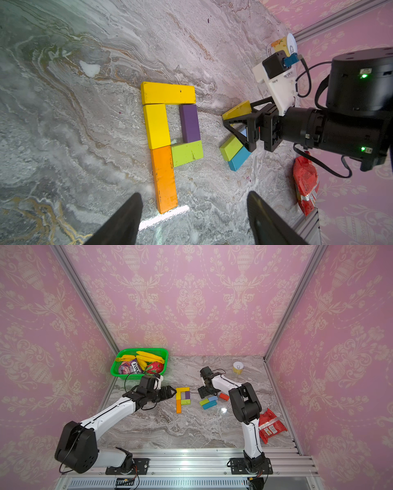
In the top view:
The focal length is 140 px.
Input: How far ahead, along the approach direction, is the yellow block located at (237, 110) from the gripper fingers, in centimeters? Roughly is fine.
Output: 23
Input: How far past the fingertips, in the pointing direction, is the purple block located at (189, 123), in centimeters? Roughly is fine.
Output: 15
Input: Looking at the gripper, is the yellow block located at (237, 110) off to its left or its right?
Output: right
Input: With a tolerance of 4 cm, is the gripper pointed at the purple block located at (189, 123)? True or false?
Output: true
